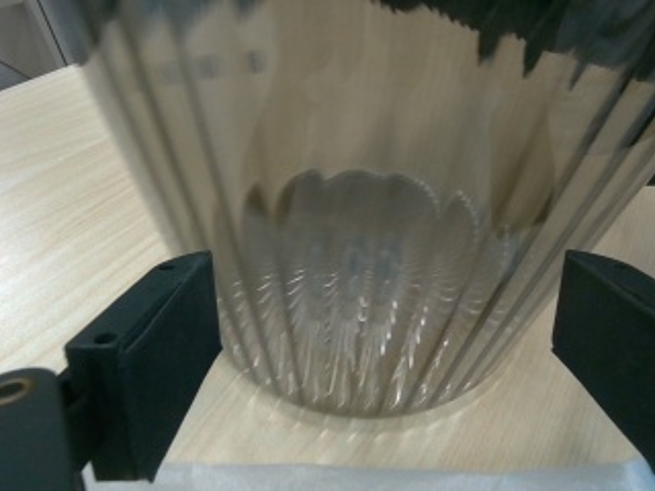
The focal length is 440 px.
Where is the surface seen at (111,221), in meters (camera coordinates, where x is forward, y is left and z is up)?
(0.266, 0.126, 0.014)

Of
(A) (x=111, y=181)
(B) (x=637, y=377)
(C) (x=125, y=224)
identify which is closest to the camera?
(B) (x=637, y=377)

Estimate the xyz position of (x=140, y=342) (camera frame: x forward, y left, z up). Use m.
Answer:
(0.071, 0.029, -0.015)

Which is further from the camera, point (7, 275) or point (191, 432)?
point (7, 275)

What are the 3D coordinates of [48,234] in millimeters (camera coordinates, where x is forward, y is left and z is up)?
(258, 157, 6)

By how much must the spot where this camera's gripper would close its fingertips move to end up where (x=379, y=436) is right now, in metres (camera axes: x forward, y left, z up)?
(0.072, -0.005, -0.073)

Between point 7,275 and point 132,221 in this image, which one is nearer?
point 7,275

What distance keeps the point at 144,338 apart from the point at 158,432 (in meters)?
0.018

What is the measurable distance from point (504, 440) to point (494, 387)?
0.024 meters

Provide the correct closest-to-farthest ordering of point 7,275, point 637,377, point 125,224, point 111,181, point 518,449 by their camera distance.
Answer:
point 637,377 < point 518,449 < point 7,275 < point 125,224 < point 111,181

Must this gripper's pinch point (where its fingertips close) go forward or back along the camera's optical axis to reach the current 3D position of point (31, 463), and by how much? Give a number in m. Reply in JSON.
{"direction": "back", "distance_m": 0.061}

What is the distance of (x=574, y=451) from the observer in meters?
0.180

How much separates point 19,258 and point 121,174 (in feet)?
0.264

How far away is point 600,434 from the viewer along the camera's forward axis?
0.608ft

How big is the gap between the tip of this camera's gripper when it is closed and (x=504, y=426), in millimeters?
121

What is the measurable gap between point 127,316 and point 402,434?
0.475 feet

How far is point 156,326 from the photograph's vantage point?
0.076 m

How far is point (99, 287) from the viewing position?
23.3 centimetres

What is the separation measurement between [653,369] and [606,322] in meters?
0.012

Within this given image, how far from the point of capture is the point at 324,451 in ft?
0.590

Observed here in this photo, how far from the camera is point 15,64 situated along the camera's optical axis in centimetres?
164.9

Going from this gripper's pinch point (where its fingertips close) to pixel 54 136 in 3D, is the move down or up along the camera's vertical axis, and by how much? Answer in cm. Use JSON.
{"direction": "up", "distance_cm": 8.4}

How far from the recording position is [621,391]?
7.8 centimetres

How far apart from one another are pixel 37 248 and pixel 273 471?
0.179 metres

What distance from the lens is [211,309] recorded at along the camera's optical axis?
3.99 inches

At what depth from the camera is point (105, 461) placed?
0.072 meters

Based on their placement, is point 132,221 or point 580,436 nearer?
point 580,436
